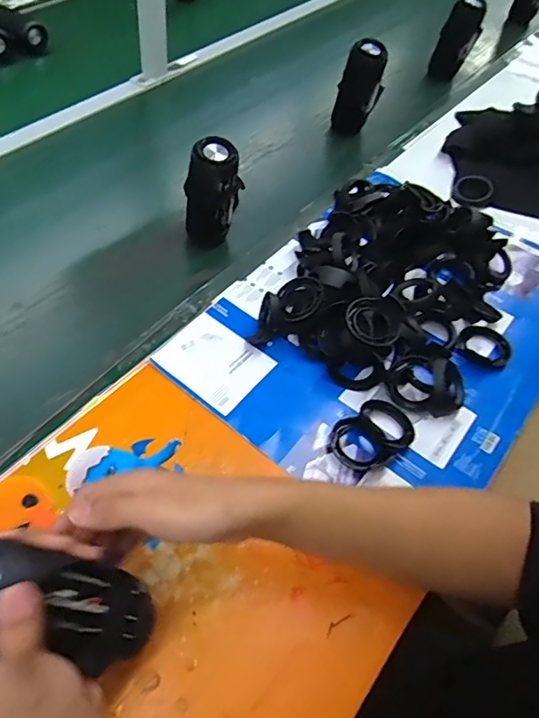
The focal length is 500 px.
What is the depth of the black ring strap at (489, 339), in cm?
62.0
